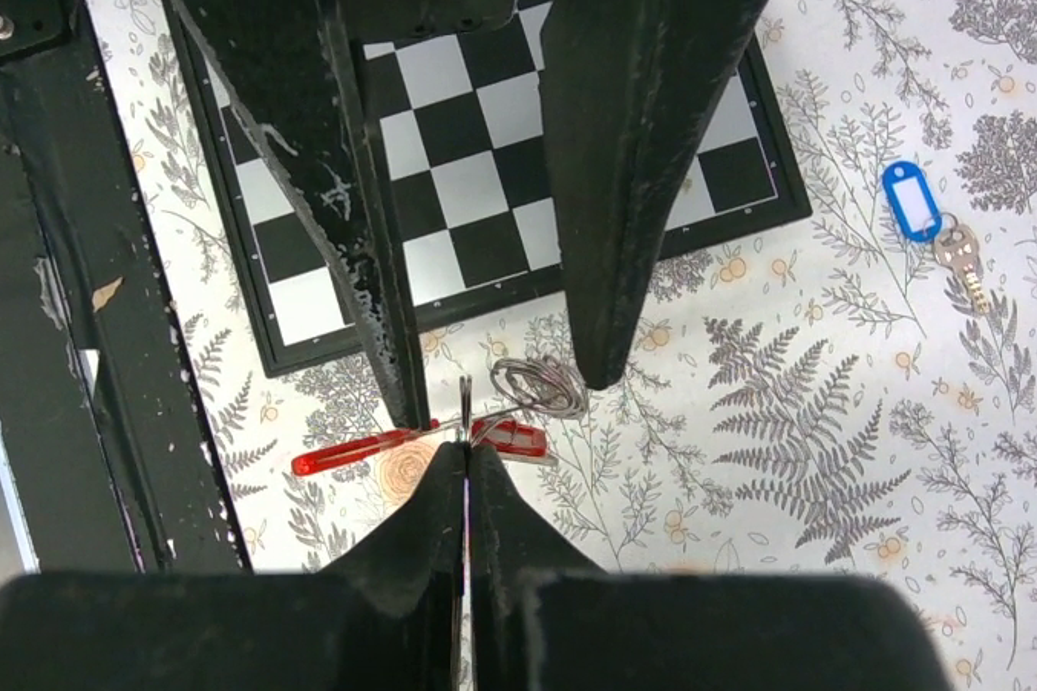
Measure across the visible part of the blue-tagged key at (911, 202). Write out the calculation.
Physical size ≈ 4.9 cm
Opposite edges: (894, 163), (929, 241)
Size in the image = √((929 − 894)² + (241 − 163)²) = 85 px
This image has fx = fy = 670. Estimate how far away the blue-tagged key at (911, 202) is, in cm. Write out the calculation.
Distance = focal length × physical size ÷ size in the image = 670 × 4.9 ÷ 85 = 38.6 cm
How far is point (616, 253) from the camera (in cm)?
11.0
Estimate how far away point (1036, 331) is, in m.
0.375
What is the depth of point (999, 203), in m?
0.378
